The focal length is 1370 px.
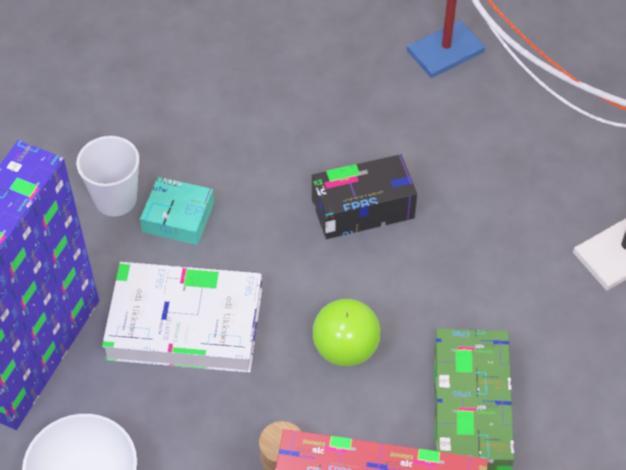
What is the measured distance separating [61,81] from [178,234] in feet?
1.066

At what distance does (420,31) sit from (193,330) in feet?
1.961

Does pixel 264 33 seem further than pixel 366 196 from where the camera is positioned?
Yes

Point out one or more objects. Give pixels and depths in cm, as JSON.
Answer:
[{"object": "book", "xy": [183, 316], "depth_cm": 167.4}]

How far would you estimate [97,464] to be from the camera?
1596 mm

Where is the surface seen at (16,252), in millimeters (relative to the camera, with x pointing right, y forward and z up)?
(-314, 1451, -18)

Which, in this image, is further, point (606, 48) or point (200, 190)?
point (606, 48)

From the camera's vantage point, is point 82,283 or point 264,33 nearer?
point 82,283

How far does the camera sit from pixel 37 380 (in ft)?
5.346

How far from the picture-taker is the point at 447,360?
5.362 ft

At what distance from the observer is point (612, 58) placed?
1.951 metres

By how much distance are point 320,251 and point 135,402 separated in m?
0.312

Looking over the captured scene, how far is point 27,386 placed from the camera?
63.31 inches

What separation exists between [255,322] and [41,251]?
1.032 ft

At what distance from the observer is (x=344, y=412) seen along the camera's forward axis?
163.8 cm

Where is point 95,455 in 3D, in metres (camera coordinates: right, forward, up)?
(-0.254, 1.601, -0.258)

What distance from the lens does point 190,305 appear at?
168.3cm

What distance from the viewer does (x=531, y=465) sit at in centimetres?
160.0
